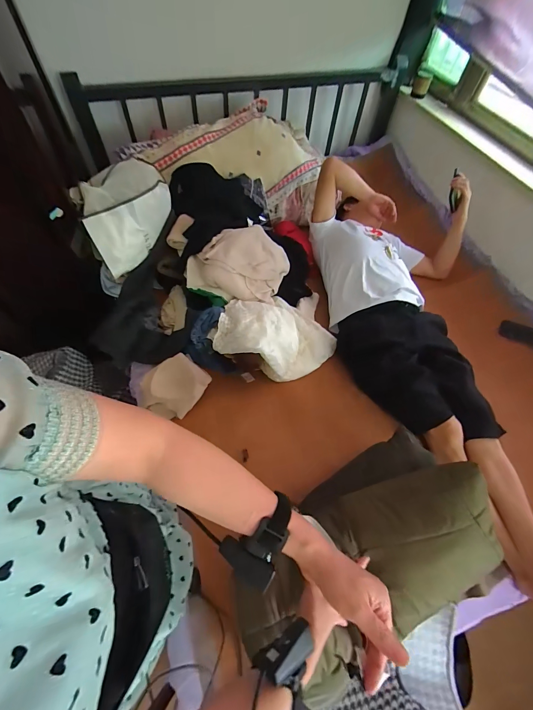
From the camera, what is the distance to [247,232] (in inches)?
39.93

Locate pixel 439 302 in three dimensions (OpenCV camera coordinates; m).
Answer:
(0.721, -0.221, 1.264)

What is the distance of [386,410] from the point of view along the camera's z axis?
0.952 m

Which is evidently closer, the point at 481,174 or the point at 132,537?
the point at 132,537

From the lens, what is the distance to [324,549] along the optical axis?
331 millimetres

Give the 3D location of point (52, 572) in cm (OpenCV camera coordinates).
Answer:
(-15.0, 15.3, 21.3)

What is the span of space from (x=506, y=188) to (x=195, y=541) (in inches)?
69.80

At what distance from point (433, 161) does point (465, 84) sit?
35.2 centimetres

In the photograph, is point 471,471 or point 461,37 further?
point 461,37

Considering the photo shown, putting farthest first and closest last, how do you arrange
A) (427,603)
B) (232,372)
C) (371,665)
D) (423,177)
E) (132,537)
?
(423,177) > (232,372) > (427,603) > (132,537) > (371,665)

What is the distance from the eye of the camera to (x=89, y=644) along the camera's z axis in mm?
221

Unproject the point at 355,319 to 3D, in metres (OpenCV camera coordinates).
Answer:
(0.298, -0.119, 1.017)

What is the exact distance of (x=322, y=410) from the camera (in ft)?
3.223

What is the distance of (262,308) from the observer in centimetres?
95.3

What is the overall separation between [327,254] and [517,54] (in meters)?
0.923

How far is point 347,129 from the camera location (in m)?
1.889

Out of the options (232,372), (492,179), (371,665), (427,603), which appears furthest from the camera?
(492,179)

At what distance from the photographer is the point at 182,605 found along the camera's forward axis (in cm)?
62.8

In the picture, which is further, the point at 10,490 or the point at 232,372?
the point at 232,372

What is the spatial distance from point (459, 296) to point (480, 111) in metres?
0.938

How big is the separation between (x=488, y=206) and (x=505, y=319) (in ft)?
1.838

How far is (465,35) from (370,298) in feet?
4.370

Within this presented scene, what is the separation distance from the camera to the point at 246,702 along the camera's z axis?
31.5 centimetres
